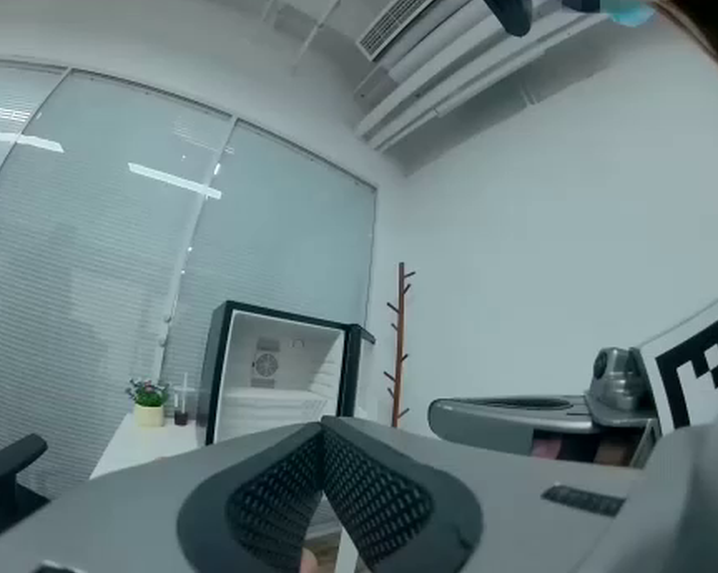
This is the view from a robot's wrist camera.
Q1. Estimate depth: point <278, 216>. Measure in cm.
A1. approximately 130.5 centimetres

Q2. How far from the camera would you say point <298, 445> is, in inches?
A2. approximately 3.2 inches

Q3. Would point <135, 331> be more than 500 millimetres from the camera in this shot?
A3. yes

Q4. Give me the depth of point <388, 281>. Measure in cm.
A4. approximately 171.6 centimetres

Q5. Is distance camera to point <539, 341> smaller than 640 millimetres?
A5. no

